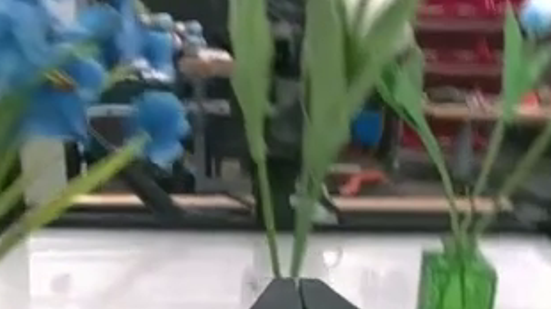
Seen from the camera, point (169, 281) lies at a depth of 23.4 inches.
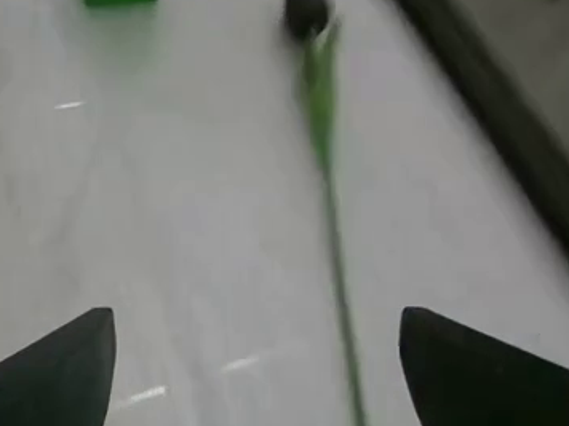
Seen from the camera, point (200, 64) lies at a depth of 13.6 inches.
